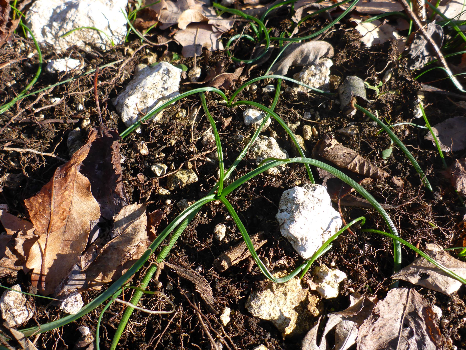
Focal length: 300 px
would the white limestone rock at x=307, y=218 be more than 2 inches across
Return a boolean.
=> false
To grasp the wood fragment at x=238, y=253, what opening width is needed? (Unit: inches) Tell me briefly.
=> I'd put it at 0.3 inches.
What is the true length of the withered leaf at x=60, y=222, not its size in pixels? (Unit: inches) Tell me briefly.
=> It's 3.3 inches long.
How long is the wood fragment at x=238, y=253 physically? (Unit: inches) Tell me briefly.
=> Best guess, 1.2 inches.
